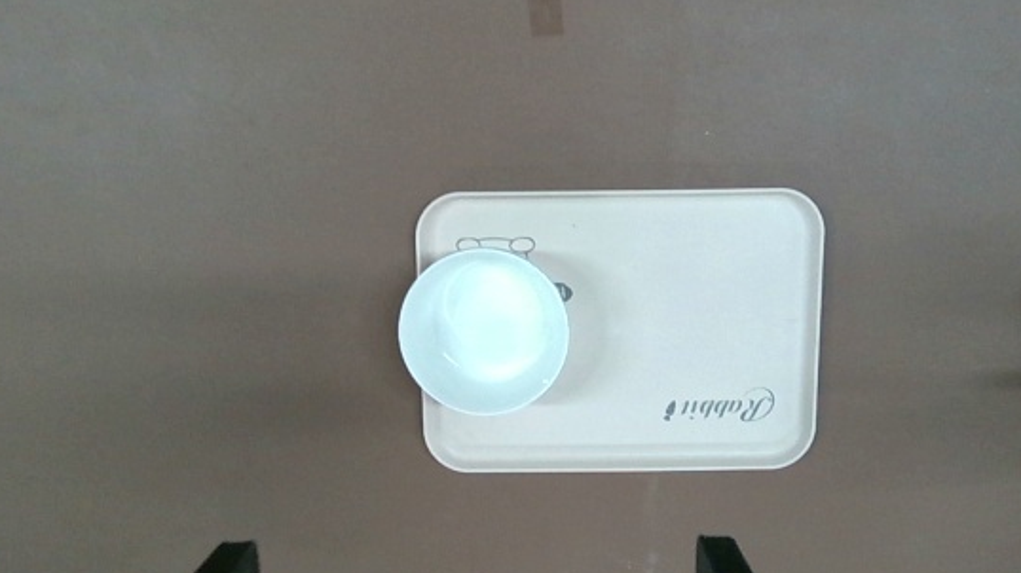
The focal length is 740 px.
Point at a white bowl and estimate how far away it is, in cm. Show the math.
Position in the image: (481, 314)
Endpoints: (399, 332), (568, 332)
Apparent size = 568 − 399 = 169 px
Actual size ≈ 11.9 cm
Depth = focal length × actual size / apparent size = 740 × 11.9 / 169 = 52.1 cm
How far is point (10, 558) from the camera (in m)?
0.609
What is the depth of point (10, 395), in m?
0.589
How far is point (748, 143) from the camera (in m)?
0.548
